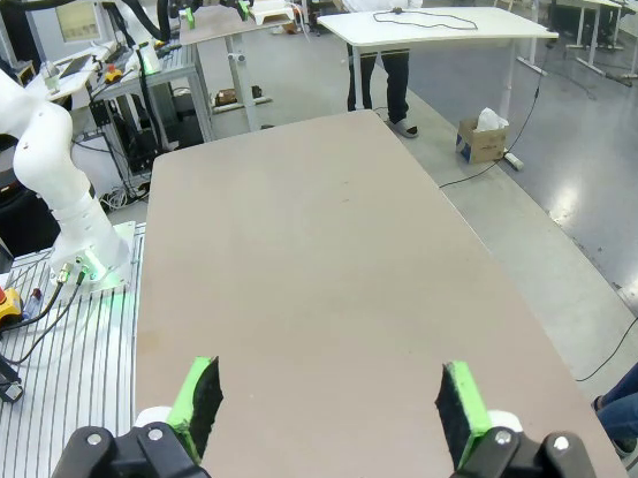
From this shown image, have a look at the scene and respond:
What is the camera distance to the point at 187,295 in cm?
66.5

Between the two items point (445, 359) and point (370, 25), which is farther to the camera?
point (370, 25)

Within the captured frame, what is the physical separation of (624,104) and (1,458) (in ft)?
15.001

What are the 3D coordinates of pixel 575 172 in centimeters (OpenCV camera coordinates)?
(162.8, -42.1, 225.0)

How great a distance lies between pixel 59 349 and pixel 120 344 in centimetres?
16.1

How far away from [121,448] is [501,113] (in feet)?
9.538

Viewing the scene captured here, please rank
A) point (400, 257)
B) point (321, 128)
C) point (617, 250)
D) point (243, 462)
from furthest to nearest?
point (617, 250)
point (321, 128)
point (400, 257)
point (243, 462)

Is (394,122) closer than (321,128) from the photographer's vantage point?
No

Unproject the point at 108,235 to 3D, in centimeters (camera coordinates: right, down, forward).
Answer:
(-50.0, -0.8, 89.7)

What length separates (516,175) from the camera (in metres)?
2.272

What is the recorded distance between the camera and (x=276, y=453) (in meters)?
0.458

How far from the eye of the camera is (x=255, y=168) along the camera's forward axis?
0.927 m

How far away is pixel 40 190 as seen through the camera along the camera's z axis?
699 mm

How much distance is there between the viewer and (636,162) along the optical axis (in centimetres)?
228.8

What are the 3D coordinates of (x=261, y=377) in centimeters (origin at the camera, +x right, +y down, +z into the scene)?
(-7.7, 19.0, 54.1)

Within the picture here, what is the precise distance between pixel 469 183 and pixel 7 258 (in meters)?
2.758

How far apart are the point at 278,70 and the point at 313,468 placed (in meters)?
3.888

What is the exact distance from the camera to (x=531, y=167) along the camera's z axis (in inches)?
91.50

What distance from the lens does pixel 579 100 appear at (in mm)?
3010

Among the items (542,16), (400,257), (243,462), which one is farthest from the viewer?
(542,16)

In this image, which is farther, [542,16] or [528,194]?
[542,16]

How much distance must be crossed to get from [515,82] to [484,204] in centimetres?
198.3

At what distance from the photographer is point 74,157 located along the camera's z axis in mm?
2236
